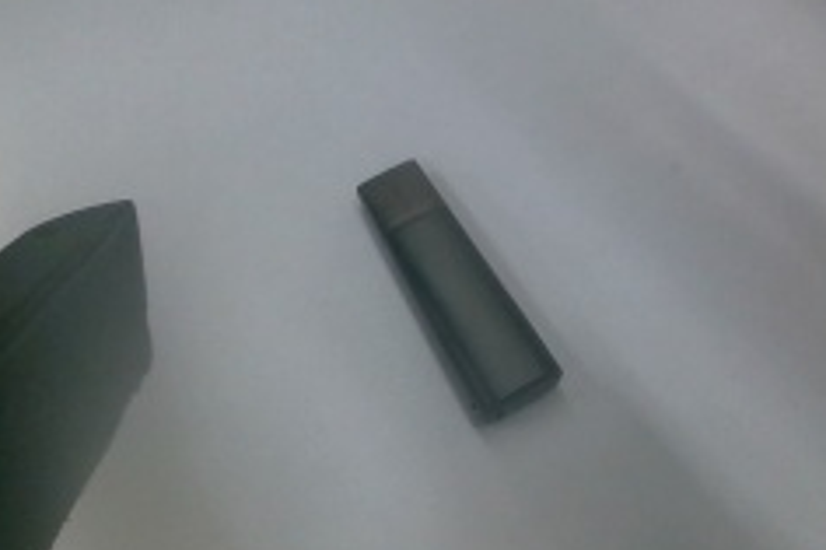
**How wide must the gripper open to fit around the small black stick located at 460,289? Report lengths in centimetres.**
1.8 cm

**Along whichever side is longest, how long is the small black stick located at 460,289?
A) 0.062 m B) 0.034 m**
A) 0.062 m

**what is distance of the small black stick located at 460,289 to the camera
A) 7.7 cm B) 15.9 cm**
B) 15.9 cm

